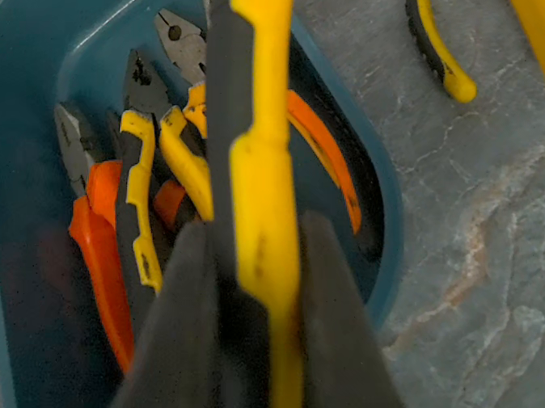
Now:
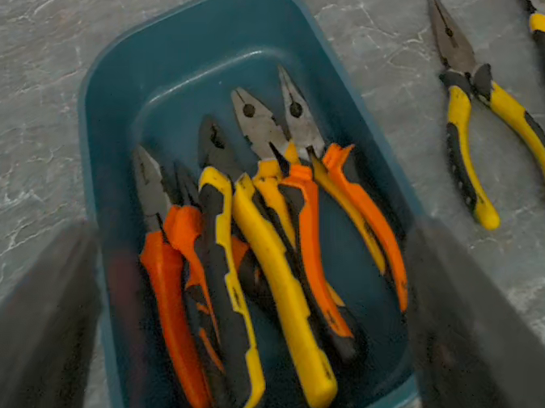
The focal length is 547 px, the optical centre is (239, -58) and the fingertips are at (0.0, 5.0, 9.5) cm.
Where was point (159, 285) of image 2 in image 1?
[91, 257]
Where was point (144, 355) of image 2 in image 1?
[81, 340]
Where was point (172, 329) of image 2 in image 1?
[107, 303]
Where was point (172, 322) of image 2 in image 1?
[107, 295]
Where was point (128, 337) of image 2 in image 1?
[66, 323]
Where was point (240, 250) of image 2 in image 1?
[175, 196]
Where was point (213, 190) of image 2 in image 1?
[131, 137]
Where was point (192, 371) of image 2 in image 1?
[128, 346]
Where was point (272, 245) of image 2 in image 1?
[204, 185]
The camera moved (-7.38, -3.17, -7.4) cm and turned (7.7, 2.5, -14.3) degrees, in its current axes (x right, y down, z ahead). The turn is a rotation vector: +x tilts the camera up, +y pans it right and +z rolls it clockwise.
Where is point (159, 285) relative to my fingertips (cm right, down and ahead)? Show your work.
In image 1: (91, 257)
Lens distortion: small
With the camera's turn undone = (91, 257) rotated by (-7.7, -2.5, 14.3) degrees = (-41, 313)
Shift in x = -41 - 159 = -200 px
Pixels from centre = -41 - 239 = -280 px
Depth = (focal length · move right - pixels from centre · move ahead) / shift = (547 · (-7.38) - (-280) · (-7.4)) / (-200) = (-4036.86 - 2072) / (-200) = -6108.86 / (-200) = 30.5 cm
Right of the camera ≈ -4.5 cm
Down from the camera ≈ 17.9 cm
Offset = (right, down, depth) - fingertips = (-4.5, 17.9, 30.5) - (0.0, 5.0, 9.5) = (-4.5, 12.9, 21.0) cm
Between the fingers? no
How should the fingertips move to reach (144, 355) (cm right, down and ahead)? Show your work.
In image 1: (81, 340)
Lens distortion: small
With the camera's turn undone = (81, 340) rotated by (-7.7, -2.5, 14.3) degrees = (-81, 409)
Shift in x = -81 - 144 = -225 px
Pixels from centre = -81 - 239 = -320 px
Depth = (focal length · move right - pixels from centre · move ahead) / shift = (547 · (-7.38) - (-320) · (-7.4)) / (-225) = (-4036.86 - 2368) / (-225) = -6404.86 / (-225) = 28.5 cm
Right of the camera ≈ -5.0 cm
Down from the camera ≈ 20.2 cm
Offset = (right, down, depth) - fingertips = (-5.0, 20.2, 28.5) - (0.0, 5.0, 9.5) = (-5.0, 15.2, 19.0) cm
Between the fingers? no
